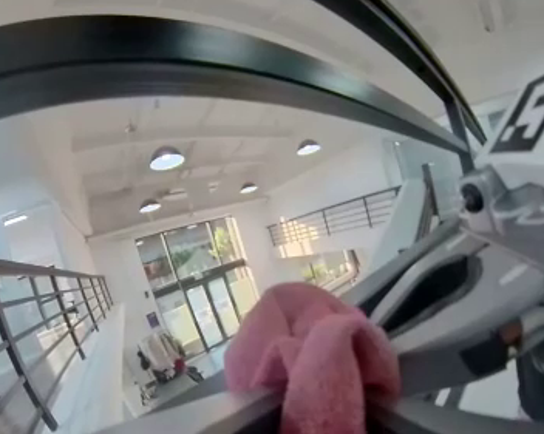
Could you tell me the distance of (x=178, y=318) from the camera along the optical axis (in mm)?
6484

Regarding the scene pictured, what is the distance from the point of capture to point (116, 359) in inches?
82.71

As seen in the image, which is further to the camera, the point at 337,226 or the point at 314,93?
the point at 337,226

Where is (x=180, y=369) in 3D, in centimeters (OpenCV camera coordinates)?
(-279.0, 420.4, 561.2)

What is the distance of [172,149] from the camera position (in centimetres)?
328.9

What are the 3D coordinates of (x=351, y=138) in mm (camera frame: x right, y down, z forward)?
(1932, -2036, 5659)

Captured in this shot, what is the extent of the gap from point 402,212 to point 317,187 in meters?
3.29

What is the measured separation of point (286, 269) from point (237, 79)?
7.75 meters

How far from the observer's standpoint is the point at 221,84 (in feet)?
0.43

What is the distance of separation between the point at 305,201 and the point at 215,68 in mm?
6812

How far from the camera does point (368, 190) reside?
5443mm

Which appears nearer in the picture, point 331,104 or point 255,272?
point 331,104

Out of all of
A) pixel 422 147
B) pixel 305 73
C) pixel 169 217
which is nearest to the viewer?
pixel 305 73

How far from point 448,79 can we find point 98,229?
7273 mm

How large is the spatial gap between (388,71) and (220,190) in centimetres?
537.9

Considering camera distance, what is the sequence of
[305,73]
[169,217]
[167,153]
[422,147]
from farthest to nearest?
[169,217] → [422,147] → [167,153] → [305,73]

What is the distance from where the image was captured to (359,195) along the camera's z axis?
561.3 cm

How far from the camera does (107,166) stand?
456.7 cm

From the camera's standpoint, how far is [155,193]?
635.5 cm

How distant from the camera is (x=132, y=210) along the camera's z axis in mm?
6250

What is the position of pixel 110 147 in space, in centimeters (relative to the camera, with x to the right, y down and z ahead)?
(-296.7, -136.8, 401.8)

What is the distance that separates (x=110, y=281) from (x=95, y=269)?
552 mm

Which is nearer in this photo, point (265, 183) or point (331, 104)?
point (331, 104)
